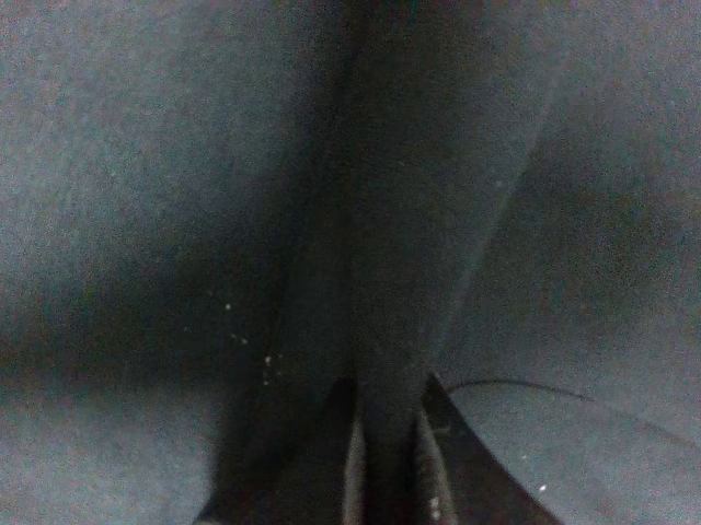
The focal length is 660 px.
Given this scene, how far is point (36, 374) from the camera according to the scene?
0.12 meters

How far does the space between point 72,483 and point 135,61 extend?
79mm

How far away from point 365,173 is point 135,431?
0.217ft

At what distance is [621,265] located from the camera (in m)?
0.14

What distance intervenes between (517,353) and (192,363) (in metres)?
0.07

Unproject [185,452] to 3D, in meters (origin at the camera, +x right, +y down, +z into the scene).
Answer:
(-0.032, 0.038, 0.132)

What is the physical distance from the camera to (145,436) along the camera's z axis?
0.13 meters

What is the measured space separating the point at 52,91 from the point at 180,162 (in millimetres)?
24

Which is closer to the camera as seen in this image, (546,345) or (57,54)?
(57,54)

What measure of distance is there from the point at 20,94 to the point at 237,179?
3.9cm

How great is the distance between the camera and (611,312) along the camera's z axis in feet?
0.45

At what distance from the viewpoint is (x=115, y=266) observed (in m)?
0.12

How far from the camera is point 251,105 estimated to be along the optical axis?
0.406ft

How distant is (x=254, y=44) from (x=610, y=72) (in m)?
0.07

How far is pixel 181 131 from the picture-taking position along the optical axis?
4.80 inches

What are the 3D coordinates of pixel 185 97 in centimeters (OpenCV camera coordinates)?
(-3.0, -2.9, 12.1)

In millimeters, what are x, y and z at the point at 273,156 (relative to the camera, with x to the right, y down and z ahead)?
(-15, -19, 127)

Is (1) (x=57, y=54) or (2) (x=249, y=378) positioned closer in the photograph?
(1) (x=57, y=54)

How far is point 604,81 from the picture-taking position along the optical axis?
12.8 centimetres

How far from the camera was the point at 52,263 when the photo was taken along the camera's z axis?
0.394 feet
